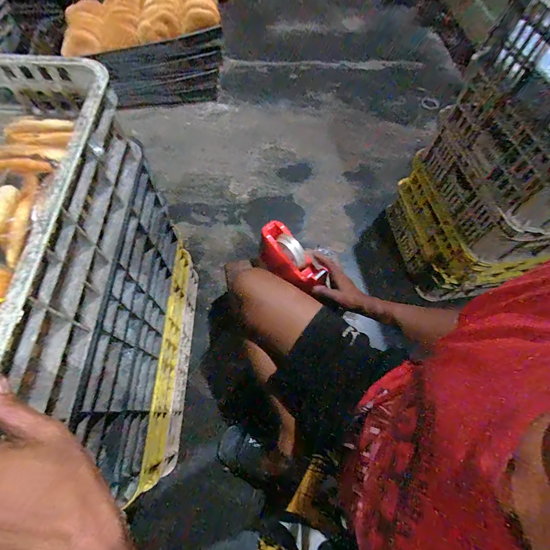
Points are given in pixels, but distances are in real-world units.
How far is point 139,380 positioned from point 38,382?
0.253 m

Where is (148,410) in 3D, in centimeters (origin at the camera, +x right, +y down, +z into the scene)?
(-25.0, 26.7, 56.5)

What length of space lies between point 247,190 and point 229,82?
62.8 centimetres

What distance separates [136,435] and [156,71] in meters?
1.505

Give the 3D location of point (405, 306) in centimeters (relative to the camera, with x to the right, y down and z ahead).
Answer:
(26.6, 6.4, 58.5)

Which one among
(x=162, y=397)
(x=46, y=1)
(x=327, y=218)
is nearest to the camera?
(x=162, y=397)

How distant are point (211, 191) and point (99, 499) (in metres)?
1.114

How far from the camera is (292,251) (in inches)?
26.32

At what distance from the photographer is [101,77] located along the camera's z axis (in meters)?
0.389

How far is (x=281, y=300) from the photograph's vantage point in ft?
2.073

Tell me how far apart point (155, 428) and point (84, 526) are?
0.440 m

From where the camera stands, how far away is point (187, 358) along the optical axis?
852mm

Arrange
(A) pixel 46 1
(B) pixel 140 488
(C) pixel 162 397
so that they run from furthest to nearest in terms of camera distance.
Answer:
(A) pixel 46 1, (C) pixel 162 397, (B) pixel 140 488

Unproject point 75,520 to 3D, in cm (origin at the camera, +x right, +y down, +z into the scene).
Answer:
(-14.2, 17.4, 20.3)

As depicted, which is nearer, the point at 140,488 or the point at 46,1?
the point at 140,488

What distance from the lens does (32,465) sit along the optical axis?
19.0cm

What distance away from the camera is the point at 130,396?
0.496 meters

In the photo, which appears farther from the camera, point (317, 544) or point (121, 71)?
point (121, 71)

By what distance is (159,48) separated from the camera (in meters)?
1.253

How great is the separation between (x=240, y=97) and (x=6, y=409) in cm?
157.0

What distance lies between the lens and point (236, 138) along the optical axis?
1.367m

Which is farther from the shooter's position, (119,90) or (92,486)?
(119,90)

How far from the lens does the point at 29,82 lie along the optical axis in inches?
16.62
